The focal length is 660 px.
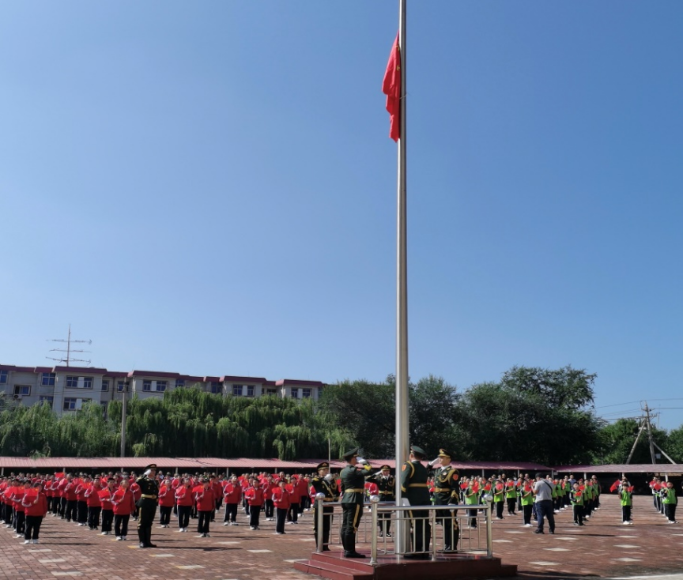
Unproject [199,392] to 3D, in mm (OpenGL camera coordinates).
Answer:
(-10112, -7296, -46969)

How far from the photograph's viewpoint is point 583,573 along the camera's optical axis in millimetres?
9930

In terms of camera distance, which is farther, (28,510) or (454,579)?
(28,510)

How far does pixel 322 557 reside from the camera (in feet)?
33.1

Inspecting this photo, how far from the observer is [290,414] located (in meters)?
47.3

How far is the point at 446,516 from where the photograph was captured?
10305 mm

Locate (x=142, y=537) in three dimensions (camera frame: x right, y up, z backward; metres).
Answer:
(-4.13, -5.15, -13.70)

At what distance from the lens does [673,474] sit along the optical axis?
138ft

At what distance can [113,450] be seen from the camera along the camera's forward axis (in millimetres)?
40281

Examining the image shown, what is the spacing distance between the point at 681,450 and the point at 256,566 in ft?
235

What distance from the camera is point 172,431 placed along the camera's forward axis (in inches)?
1666

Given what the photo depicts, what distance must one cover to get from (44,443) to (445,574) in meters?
35.3

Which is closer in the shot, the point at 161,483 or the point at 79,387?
the point at 161,483

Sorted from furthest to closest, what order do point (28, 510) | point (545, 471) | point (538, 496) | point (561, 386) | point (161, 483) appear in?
1. point (561, 386)
2. point (545, 471)
3. point (161, 483)
4. point (538, 496)
5. point (28, 510)

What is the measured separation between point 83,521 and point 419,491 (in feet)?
47.1

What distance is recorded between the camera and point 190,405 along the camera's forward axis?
44.7 metres

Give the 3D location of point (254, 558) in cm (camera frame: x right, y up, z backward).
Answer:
(-160, -491, -1205)

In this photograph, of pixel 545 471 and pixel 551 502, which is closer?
pixel 551 502

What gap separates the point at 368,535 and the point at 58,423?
30.8 meters

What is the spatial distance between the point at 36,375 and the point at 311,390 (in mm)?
26973

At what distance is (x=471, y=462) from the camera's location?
48.9 meters

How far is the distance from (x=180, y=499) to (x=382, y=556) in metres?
9.79

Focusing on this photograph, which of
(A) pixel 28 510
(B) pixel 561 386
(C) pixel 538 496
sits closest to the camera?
(A) pixel 28 510
